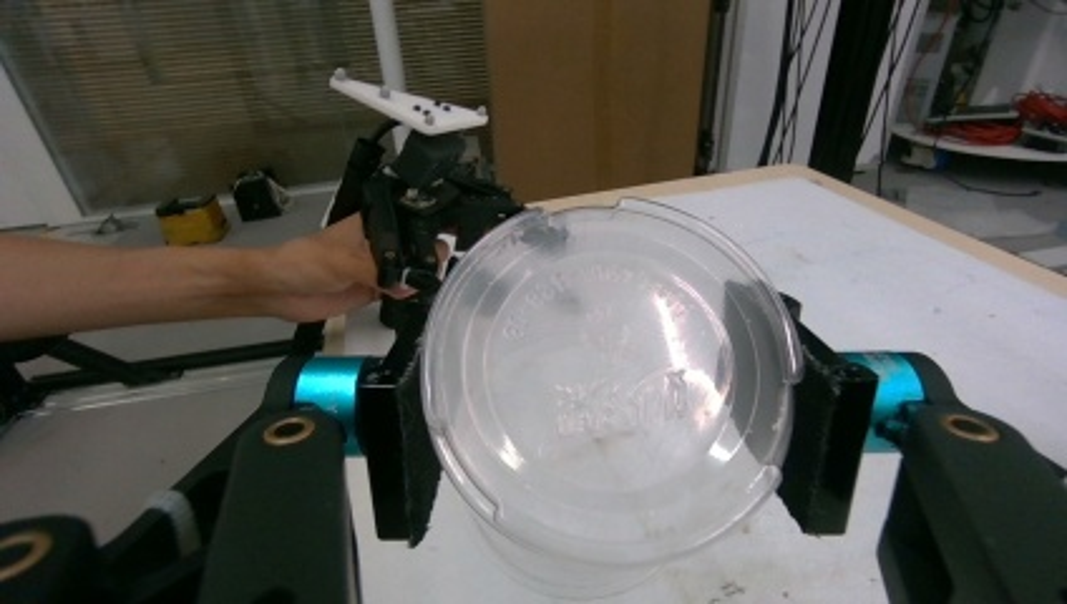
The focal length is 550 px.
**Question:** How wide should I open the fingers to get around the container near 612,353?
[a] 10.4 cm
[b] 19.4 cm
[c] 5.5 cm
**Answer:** [c]

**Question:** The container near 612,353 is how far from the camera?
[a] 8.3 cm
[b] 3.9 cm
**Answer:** [a]

